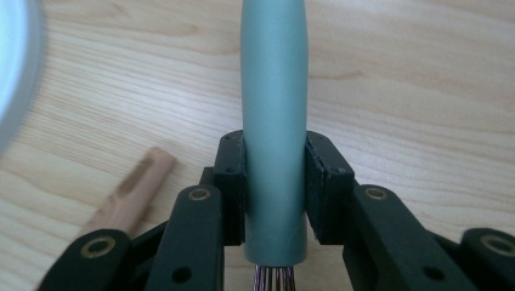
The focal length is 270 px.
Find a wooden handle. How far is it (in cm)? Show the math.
Position in the image: (120, 212)
Opposite edges: (117, 188), (144, 211)
Span in the image = √((144 − 117)² + (211 − 188)²) = 35 px
Physical span ≈ 1.7 cm
Distance = focal length × physical span / span in the image = 270 × 1.7 / 35 = 13.1 cm
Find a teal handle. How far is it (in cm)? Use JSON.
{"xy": [273, 33], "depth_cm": 8.2}
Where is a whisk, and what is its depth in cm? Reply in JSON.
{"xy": [267, 273], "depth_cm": 9.2}
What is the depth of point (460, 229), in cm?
13.2
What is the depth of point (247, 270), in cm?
13.1
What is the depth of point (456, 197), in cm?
13.5
